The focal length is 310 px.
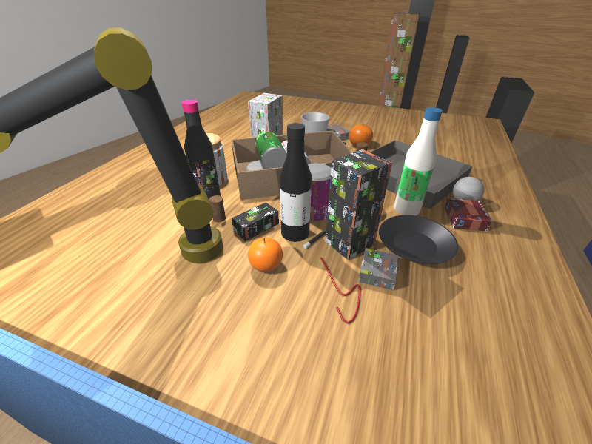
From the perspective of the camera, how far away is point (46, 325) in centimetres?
47.3

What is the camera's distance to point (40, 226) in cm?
66.8

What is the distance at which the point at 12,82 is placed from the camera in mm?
1913

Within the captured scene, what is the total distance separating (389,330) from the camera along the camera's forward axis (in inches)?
18.50

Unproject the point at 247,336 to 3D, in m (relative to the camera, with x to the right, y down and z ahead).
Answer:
(-0.073, 0.171, 0.461)

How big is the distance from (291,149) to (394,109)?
0.978m

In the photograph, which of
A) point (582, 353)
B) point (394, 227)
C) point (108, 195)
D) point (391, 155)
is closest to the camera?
point (582, 353)

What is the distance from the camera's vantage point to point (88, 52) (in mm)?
376

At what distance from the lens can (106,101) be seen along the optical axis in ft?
7.905

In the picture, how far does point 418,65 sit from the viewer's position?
7.801 ft

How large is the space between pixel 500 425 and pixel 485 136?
0.996 meters

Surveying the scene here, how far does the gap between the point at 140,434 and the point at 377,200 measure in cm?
45.4

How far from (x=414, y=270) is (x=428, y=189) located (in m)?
0.311

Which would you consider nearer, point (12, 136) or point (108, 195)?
point (12, 136)

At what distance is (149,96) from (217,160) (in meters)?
0.353

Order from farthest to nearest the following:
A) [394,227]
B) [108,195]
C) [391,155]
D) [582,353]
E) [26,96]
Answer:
[391,155], [108,195], [394,227], [582,353], [26,96]

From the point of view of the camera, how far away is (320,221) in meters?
0.687

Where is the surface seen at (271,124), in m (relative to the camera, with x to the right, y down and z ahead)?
(-0.072, -0.291, 0.919)

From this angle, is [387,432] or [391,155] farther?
[391,155]

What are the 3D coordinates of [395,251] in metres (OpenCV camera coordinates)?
(0.191, 0.056, 0.591)

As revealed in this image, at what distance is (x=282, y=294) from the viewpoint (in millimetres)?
524

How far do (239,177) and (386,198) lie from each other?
0.363 meters
